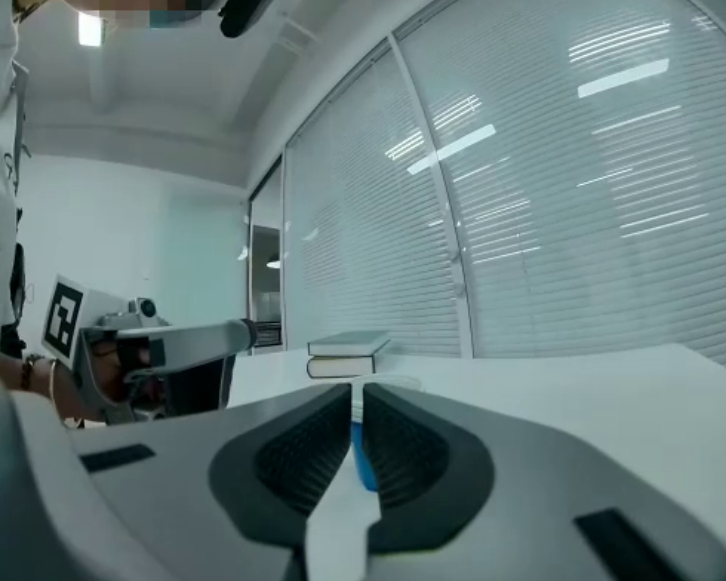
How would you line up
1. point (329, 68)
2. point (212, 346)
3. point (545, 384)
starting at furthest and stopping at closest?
point (329, 68)
point (545, 384)
point (212, 346)

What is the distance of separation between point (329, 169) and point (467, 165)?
2.450 ft

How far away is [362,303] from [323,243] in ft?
1.30

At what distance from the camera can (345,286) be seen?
0.96 m

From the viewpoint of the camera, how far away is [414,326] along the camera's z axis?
28.23 inches

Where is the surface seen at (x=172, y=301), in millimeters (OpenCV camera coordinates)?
(-1626, 126, 1547)

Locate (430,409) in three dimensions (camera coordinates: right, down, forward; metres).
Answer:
(0.026, 0.045, 0.078)

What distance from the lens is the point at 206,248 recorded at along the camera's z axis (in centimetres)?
179.4

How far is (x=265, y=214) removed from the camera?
7.262ft

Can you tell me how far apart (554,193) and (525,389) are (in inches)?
17.90

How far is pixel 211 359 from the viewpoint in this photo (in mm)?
142

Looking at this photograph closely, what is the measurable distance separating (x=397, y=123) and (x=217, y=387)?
100.0 cm

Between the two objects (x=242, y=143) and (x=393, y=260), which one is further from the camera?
(x=242, y=143)

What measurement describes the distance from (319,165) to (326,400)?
1.32m

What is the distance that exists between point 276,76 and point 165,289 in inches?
95.00

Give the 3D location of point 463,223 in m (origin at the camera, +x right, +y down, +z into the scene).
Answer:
(0.292, -0.192, 0.599)

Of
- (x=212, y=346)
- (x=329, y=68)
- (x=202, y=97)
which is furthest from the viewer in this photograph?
(x=202, y=97)

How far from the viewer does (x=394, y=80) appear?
29.74 inches

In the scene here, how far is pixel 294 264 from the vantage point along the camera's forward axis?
4.244 ft

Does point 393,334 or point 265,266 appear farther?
point 265,266

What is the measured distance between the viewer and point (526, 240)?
18.84 inches

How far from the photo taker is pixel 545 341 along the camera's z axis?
445 millimetres

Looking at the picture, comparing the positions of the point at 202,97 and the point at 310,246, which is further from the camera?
the point at 202,97
